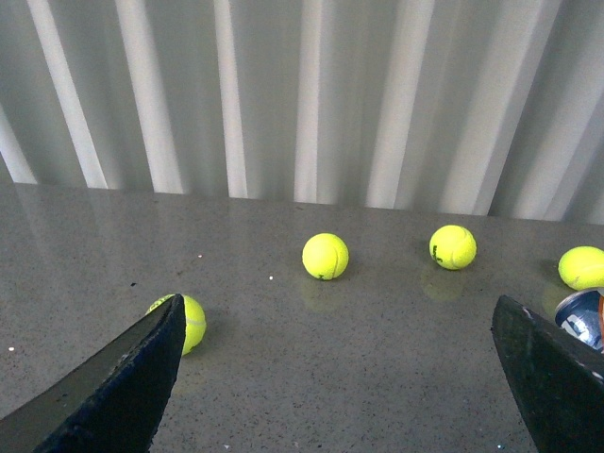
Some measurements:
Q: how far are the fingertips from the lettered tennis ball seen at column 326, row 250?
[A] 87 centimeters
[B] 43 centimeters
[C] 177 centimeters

B

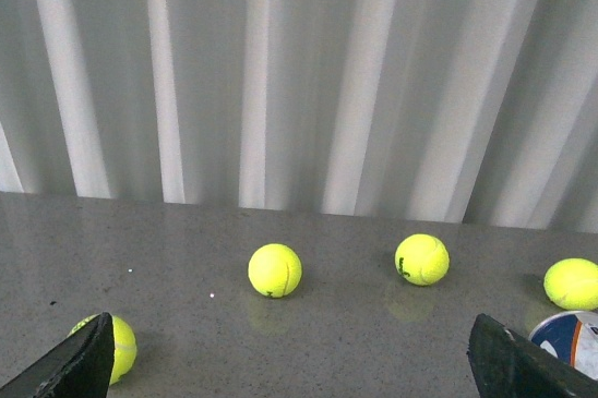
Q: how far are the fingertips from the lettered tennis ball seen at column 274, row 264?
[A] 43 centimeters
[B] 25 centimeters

A

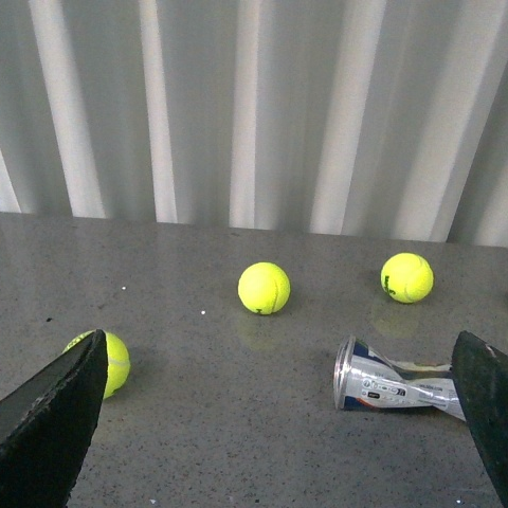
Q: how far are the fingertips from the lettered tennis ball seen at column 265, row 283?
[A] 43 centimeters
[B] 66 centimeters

A

